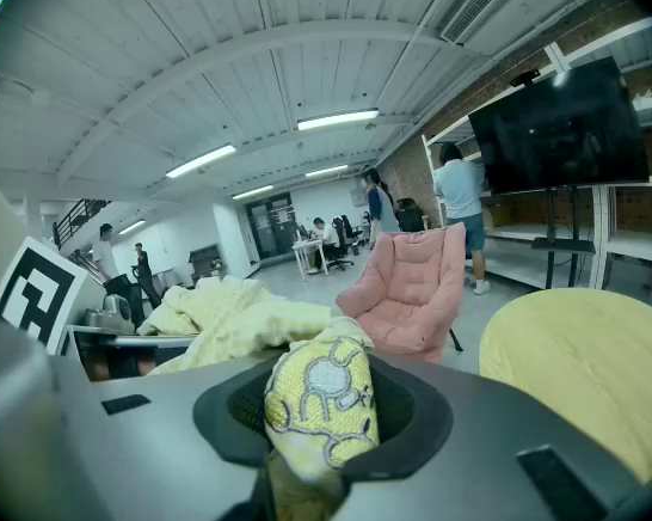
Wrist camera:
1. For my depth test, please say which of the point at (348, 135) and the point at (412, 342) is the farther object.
Looks like the point at (348, 135).
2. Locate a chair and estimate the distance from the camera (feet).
(407, 289), 4 feet
